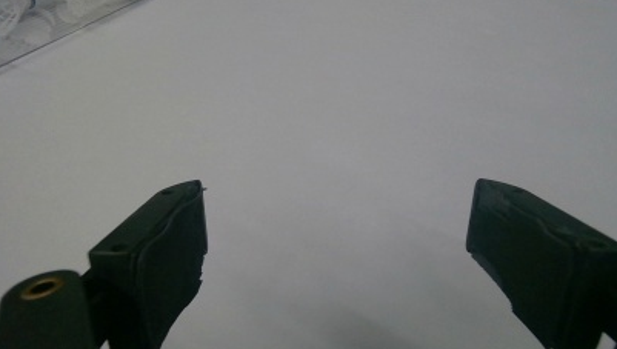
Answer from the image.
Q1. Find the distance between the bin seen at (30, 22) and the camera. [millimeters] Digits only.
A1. 356

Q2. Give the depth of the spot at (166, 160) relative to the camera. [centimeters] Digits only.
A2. 19.8

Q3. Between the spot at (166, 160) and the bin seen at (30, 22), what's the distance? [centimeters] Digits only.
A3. 30.8

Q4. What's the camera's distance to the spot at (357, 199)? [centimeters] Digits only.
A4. 16.9

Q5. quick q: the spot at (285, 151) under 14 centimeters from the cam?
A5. no

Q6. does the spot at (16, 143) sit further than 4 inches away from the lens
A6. yes

